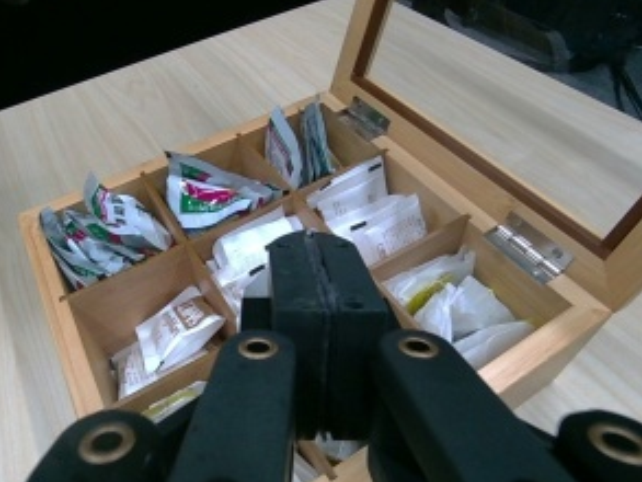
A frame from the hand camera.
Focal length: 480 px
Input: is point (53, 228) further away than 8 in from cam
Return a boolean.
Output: true
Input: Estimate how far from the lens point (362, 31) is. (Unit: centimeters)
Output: 31.9
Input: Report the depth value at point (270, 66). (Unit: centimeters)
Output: 51.7
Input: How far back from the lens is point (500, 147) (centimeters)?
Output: 26.9
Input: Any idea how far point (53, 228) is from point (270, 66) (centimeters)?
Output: 33.0
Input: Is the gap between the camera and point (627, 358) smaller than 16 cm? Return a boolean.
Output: false
